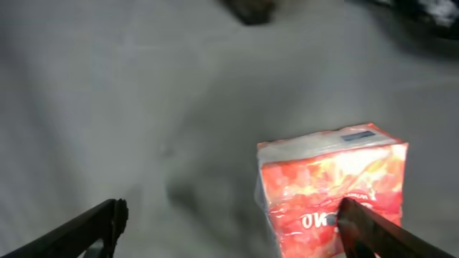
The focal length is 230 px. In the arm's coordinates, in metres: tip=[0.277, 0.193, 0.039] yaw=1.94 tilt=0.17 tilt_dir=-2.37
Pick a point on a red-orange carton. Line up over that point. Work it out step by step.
Red-orange carton: at (326, 190)
Where the gripper would land: (231, 181)
Offset right in the image ≈ 0.039 m
Offset up in the image ≈ 0.012 m (measured in the arm's xy plane; from this camera angle, the point appears below the landing spot)
Image right, in the arm's axes = (cos(yaw), sin(yaw)) = (cos(1.94), sin(1.94)) = (-0.361, 0.933)
Image up, in the arm's axes = (-sin(yaw), cos(yaw)) = (-0.933, -0.361)
Move = offset right × image right + offset up × image up = 0.039 × (-0.361, 0.933) + 0.012 × (-0.933, -0.361) = (-0.025, 0.032) m
Goal = tip + move = (0.277, 0.193) + (-0.025, 0.032) = (0.252, 0.225) m
Length of the move = √((-0.025)² + 0.032²) = 0.041 m
Already lined up (within 0.02 m)? 0.041 ≥ 0.02, so no
